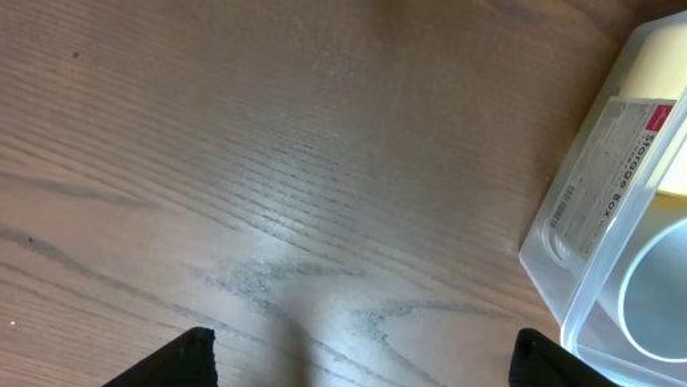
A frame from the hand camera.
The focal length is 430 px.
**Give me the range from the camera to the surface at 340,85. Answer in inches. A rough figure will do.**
10 in.

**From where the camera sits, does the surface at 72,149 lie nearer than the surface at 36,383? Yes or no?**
Yes

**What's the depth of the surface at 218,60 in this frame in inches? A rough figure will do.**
Close to 10 in.

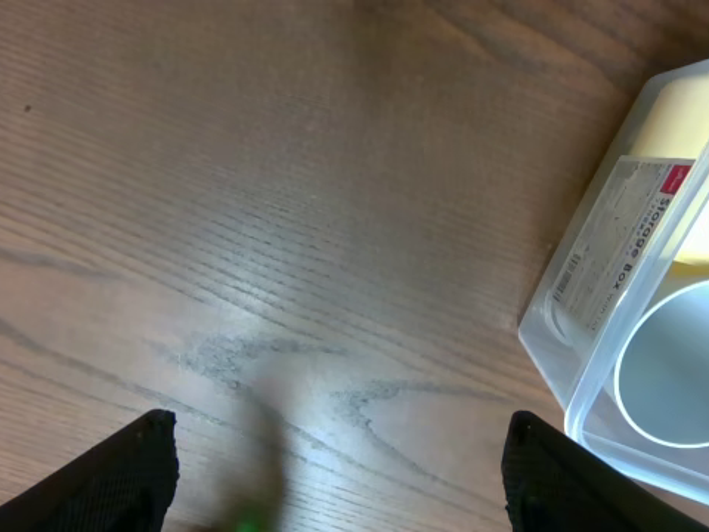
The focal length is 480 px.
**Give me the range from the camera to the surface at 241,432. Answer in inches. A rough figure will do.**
12 in.

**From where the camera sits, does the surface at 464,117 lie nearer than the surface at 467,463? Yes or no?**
Yes

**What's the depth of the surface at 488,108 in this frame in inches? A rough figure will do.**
Close to 10 in.

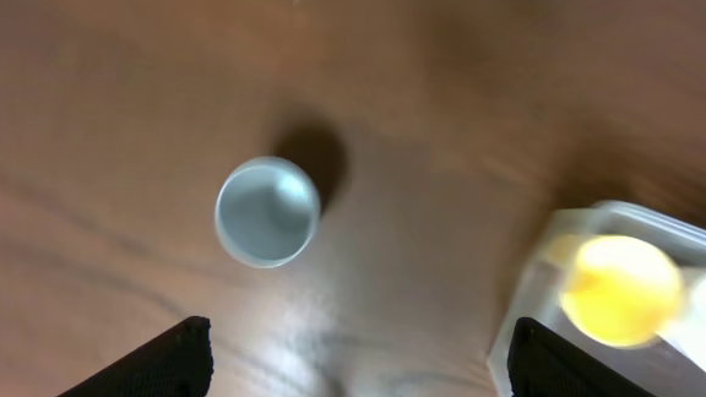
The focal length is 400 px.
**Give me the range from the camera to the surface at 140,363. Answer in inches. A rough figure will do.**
3 in.

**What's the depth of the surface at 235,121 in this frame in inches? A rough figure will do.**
Close to 15 in.

